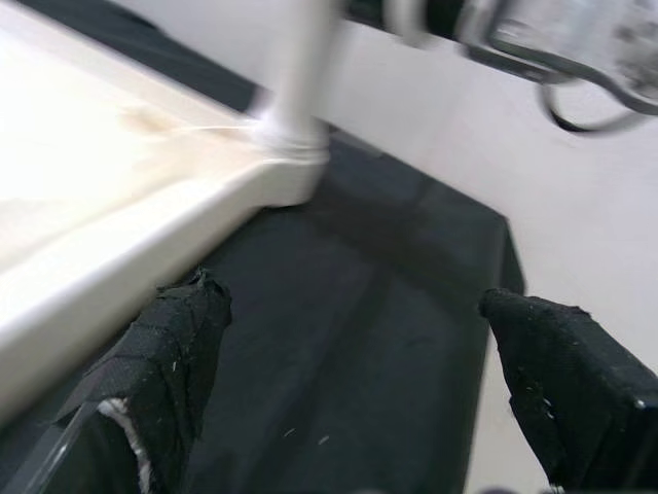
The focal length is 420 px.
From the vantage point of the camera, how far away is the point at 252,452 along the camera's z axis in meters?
0.172

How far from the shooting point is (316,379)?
0.214 metres

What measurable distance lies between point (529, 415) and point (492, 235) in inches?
15.74

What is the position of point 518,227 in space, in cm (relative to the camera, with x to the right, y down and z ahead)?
(22.9, -2.9, 50.7)

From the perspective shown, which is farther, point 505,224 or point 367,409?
point 505,224

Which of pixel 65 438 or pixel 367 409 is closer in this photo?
pixel 65 438

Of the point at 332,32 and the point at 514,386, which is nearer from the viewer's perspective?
the point at 514,386

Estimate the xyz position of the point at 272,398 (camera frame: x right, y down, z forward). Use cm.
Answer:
(-2.7, 6.9, 19.6)

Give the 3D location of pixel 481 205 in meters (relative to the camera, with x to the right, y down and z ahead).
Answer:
(0.185, -0.056, 0.510)

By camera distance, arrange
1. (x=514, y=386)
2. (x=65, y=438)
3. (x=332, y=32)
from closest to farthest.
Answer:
(x=65, y=438), (x=514, y=386), (x=332, y=32)

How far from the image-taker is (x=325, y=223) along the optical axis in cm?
33.6

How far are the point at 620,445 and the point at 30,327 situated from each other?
16.5 centimetres

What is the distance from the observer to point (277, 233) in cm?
30.1

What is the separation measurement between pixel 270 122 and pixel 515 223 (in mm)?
345

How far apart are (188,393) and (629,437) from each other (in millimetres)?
72

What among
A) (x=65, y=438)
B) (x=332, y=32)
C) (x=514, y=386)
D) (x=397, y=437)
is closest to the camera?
(x=65, y=438)

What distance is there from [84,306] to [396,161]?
0.424m

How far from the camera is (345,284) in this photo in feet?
0.934

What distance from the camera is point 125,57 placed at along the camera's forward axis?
42.4 cm

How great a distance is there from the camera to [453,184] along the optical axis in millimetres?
514

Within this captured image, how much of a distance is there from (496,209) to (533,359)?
0.459 metres

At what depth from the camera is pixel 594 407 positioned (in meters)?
0.067

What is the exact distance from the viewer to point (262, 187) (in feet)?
0.979
